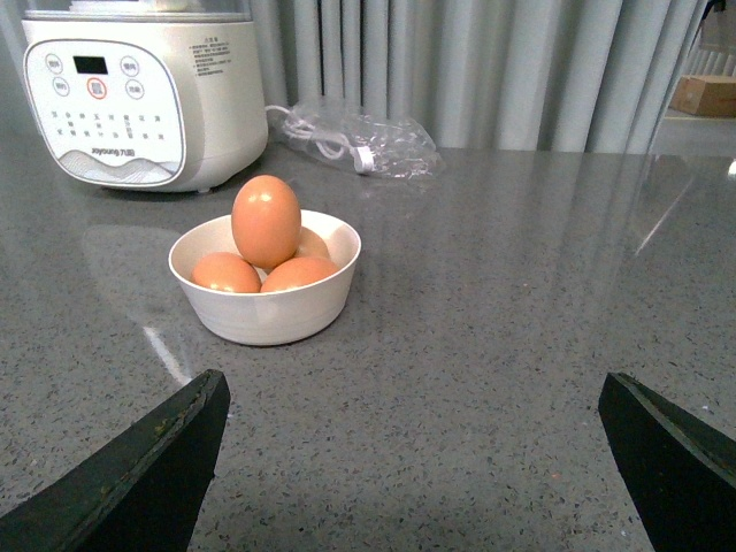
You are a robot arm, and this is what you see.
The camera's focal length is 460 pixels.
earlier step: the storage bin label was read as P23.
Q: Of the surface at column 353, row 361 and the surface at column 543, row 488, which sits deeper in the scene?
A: the surface at column 353, row 361
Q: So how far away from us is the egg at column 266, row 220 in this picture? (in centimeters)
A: ~27.1 cm
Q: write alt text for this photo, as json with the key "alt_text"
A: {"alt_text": "a white bowl of brown eggs on a speckled grey surface, with a white appliance and a clear plastic bag behind it"}
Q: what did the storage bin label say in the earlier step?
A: the storage bin label said P23.
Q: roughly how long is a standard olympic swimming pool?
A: 50 metres
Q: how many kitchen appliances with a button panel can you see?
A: there's just one, over on the left.
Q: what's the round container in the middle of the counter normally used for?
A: it's a bowl, normally used for holding or serving food.
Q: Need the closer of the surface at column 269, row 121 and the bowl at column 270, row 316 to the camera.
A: the bowl at column 270, row 316
